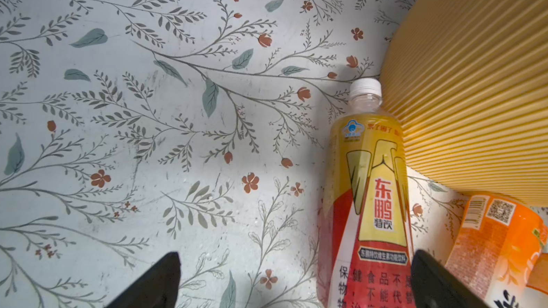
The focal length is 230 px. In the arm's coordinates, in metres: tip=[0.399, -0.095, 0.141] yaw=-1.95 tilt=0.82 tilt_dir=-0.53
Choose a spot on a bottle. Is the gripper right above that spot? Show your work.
Bottle: pixel (364, 270)
Going straight down, the gripper lands at: (270, 241)
Error right in the picture ≈ 0.059 m
Error up in the picture ≈ -0.014 m
Picture right, in the arm's axes = (cos(yaw), sin(yaw)) = (cos(-1.95), sin(-1.95)) = (-0.370, -0.929)
Picture up, in the arm's axes = (-sin(yaw), cos(yaw)) = (0.929, -0.370)
Move = error right · picture right + error up · picture up = 0.059 · (-0.370, -0.929) + (-0.014) · (0.929, -0.370) = (-0.035, -0.050) m
Target = tip + move = (0.399, -0.095) + (-0.035, -0.050) = (0.364, -0.145) m
Length of the move = √((-0.035)² + (-0.050)²) = 0.061 m
Lined up (within 0.02 m)? 0.061 ≥ 0.02, so no
